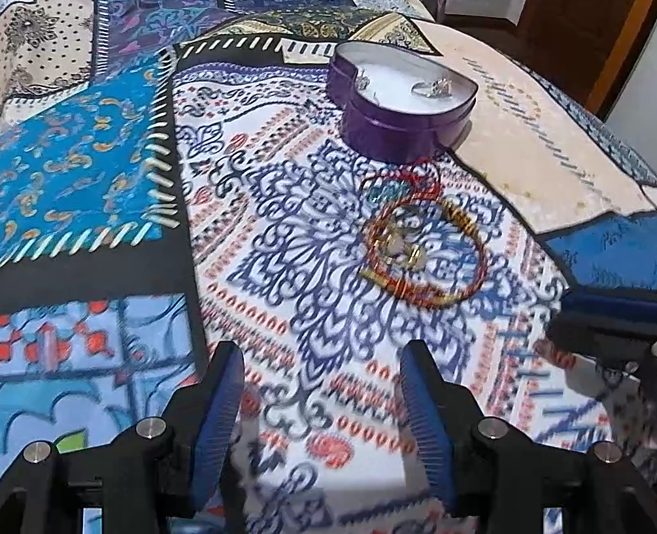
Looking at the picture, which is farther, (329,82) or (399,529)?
(329,82)

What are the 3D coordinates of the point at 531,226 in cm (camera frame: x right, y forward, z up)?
(10.6, 19.0, 2.0)

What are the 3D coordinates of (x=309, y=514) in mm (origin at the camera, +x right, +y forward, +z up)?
(-6, 112, -80)

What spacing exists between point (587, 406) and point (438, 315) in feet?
0.246

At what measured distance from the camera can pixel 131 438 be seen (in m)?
0.074

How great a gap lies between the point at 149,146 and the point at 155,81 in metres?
0.090

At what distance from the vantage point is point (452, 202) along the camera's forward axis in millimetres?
203

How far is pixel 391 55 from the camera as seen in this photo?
0.250 metres

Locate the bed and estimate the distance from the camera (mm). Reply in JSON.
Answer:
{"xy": [60, 194], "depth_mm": 185}

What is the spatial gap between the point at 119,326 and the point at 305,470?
3.49 inches

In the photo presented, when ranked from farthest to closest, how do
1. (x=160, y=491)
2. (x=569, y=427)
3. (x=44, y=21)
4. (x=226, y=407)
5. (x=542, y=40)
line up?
(x=542, y=40)
(x=44, y=21)
(x=569, y=427)
(x=226, y=407)
(x=160, y=491)

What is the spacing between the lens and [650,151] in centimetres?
88.4

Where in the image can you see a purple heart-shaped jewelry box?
(403, 104)

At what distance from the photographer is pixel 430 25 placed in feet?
1.212

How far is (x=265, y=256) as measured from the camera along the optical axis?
0.576 feet

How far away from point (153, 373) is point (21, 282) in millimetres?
77

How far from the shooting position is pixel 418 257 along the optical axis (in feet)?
0.586

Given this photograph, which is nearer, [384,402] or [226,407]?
[226,407]

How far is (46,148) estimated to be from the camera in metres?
0.204
